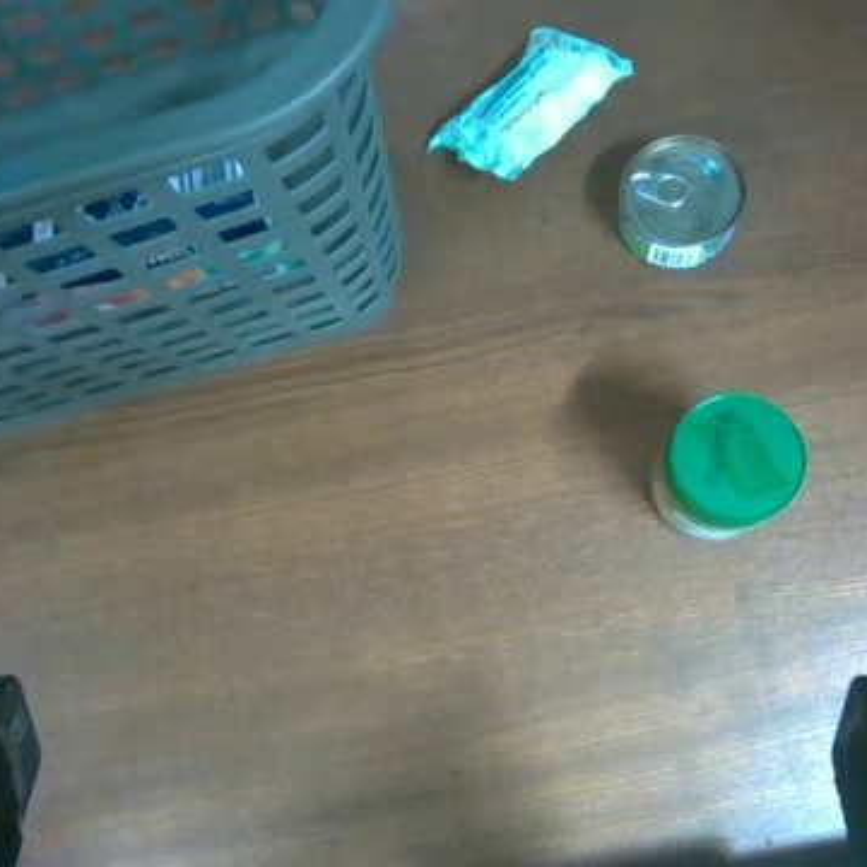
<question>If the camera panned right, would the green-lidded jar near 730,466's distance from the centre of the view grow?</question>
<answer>No</answer>
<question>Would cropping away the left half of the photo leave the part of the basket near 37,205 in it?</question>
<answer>No</answer>
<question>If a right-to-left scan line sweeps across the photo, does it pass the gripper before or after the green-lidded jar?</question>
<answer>After</answer>
